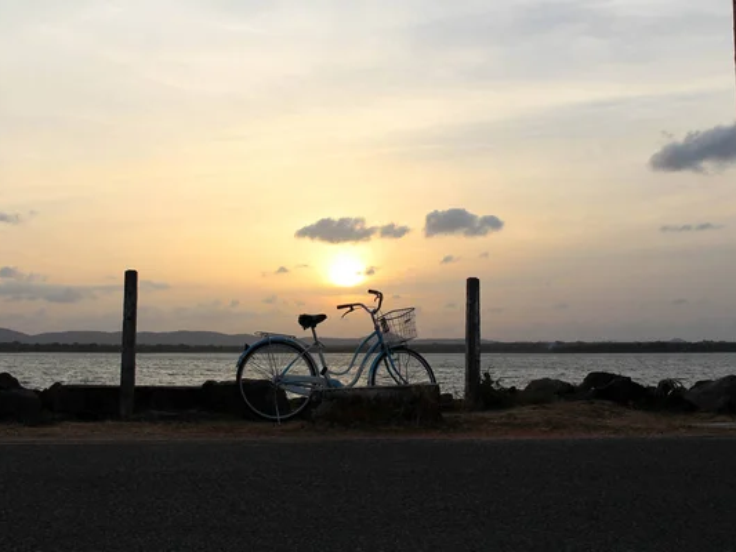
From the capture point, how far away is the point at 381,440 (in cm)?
945

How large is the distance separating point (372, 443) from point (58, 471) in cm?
307

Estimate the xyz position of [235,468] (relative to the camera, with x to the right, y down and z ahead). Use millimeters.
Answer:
(-1062, 1543, 7471)

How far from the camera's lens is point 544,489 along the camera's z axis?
6.57 m

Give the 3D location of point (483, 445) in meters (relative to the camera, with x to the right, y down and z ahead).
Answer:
(1.12, 1.63, 8.95)

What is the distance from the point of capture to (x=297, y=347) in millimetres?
12236

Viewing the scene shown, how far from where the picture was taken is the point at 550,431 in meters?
11.4

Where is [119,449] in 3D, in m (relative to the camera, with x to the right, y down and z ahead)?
(-2.31, 1.61, 8.69)

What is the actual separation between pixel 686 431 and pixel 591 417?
2.52m

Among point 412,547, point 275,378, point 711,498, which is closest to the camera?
point 412,547

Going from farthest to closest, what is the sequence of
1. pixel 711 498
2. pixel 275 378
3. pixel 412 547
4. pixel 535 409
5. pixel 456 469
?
pixel 535 409, pixel 275 378, pixel 456 469, pixel 711 498, pixel 412 547

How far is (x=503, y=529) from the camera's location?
5.42 m

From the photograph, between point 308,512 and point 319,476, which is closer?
point 308,512

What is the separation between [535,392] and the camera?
16.6 m

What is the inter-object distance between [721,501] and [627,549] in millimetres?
1506

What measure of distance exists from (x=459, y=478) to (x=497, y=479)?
30 centimetres

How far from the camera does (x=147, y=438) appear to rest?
34.7ft

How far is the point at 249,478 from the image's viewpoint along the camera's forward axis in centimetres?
703

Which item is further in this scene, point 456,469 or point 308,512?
point 456,469

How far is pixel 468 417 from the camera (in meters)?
13.3

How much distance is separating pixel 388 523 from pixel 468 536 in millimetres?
528

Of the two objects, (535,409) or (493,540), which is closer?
(493,540)

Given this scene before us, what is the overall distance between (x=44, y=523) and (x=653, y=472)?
449 cm
